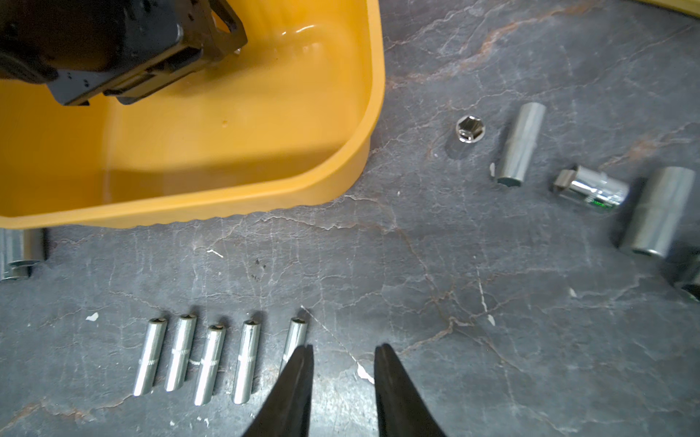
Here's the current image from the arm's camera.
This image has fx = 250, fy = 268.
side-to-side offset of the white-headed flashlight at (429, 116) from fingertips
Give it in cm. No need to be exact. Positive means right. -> White-headed flashlight not found
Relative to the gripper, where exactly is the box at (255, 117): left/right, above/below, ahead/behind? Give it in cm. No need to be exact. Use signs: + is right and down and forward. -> -7, -7, 14
